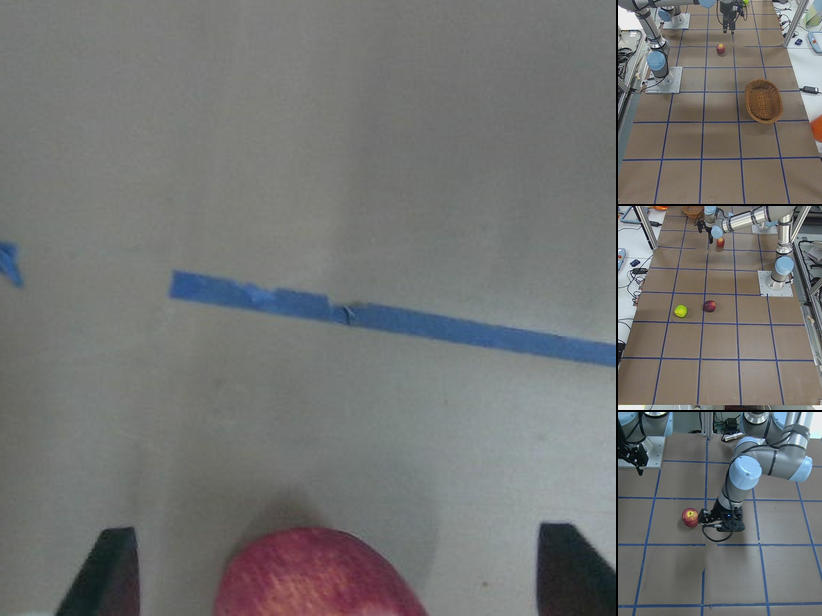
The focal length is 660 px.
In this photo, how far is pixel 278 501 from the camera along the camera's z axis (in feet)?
0.849

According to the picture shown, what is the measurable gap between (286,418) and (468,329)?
0.083 m

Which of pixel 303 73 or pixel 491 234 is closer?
pixel 303 73

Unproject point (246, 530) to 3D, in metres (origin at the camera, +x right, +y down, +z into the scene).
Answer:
(-0.024, 0.087, 0.257)

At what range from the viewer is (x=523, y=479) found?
0.292 meters

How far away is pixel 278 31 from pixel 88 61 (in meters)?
0.065

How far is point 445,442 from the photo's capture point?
0.277 m

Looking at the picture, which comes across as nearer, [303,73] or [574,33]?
[303,73]

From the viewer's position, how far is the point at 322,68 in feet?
0.768

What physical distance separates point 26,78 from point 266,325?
0.116 m

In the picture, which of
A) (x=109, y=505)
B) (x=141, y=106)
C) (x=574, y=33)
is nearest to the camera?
(x=141, y=106)

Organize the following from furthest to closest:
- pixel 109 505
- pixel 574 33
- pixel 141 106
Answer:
pixel 574 33 > pixel 109 505 > pixel 141 106

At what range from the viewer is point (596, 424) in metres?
0.299

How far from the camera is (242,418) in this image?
0.248 meters

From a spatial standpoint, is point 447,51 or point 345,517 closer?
point 447,51

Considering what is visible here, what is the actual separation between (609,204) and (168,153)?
184mm

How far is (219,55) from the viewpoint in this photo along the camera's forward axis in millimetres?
223

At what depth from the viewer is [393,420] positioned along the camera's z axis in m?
0.267

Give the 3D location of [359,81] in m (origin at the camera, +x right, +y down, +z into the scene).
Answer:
(0.019, -0.083, 0.239)

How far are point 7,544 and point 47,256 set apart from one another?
0.104 metres

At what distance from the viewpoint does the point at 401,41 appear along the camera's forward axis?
0.241 m

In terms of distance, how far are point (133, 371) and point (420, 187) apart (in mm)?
128

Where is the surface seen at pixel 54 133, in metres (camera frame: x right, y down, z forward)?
(-0.083, -0.057, 0.211)
